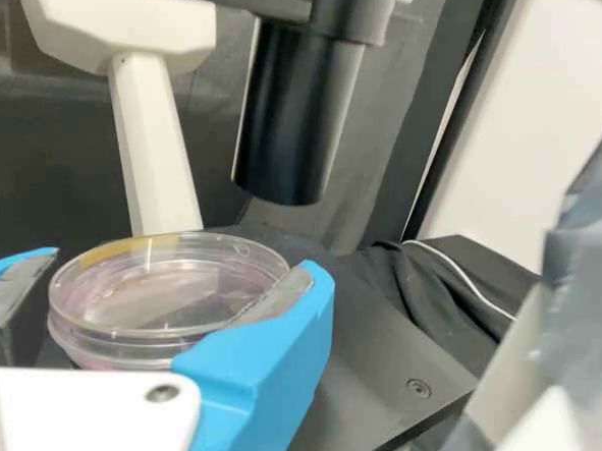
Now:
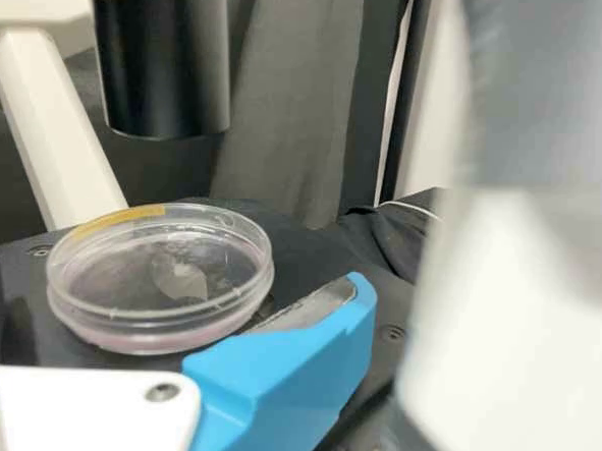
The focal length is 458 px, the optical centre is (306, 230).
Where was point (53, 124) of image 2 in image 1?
[156, 141]
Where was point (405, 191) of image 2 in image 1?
[429, 234]
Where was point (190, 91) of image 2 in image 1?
[306, 170]
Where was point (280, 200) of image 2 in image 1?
[312, 219]
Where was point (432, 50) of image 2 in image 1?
[483, 107]
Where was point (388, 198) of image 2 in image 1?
[411, 236]
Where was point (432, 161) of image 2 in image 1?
[462, 210]
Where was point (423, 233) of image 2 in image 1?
[442, 281]
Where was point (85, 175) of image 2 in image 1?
[174, 189]
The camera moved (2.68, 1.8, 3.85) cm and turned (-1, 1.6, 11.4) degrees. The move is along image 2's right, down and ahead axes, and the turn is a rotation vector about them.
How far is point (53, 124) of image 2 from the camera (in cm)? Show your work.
Match in image 1: (156, 141)
Lens distortion: small
With the camera's turn undone = (156, 141) rotated by (1, -1.6, -11.4) degrees = (126, 165)
Parallax in x = 126 - 53 = 73 px
Pixels from centre = 126 - 306 = -180 px
Depth = (focal length * move right - pixels from centre * move ahead) / parallax = (458 * 2.68 - (-180) * 3.85) / 73 = (1227.44 - (-693)) / 73 = 1920.44 / 73 = 26.3 cm
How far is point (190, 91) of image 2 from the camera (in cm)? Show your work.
Match in image 1: (306, 170)
Lens distortion: small
With the camera's turn undone = (306, 170) rotated by (1, -1.6, -11.4) degrees = (281, 164)
Parallax in x = 281 - 190 = 91 px
Pixels from centre = 281 - 306 = -25 px
Depth = (focal length * move right - pixels from centre * move ahead) / parallax = (458 * 2.68 - (-25) * 3.85) / 91 = (1227.44 - (-96.25)) / 91 = 1323.69 / 91 = 14.5 cm
